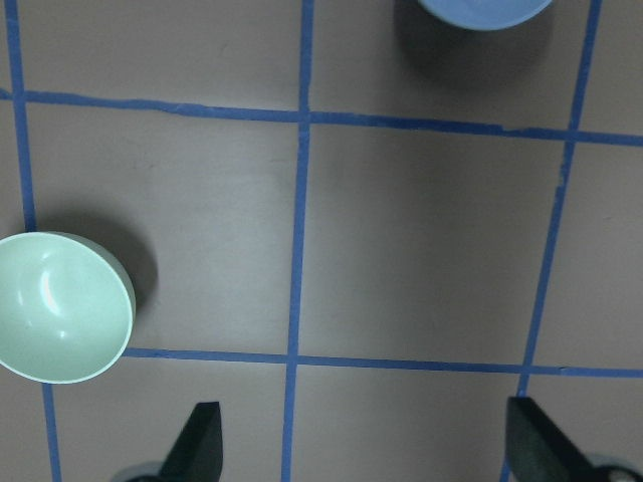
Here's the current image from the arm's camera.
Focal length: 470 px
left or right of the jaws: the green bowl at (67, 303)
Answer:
left
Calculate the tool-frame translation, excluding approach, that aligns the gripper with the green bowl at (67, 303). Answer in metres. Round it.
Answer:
left 0.25 m, down 0.03 m
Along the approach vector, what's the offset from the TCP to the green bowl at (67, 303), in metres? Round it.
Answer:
roughly 0.27 m
